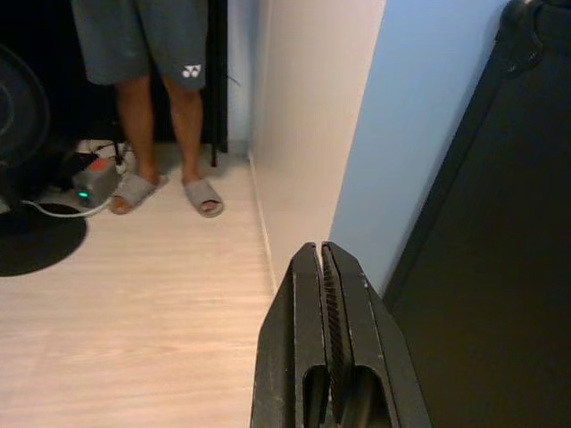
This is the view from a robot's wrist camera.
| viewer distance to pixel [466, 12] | 36.3 centimetres. |
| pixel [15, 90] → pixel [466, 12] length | 101.2 centimetres. |
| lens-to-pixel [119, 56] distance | 100.3 centimetres. |
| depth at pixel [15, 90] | 90.1 centimetres. |
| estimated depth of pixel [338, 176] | 49.8 centimetres. |
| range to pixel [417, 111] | 42.8 centimetres. |
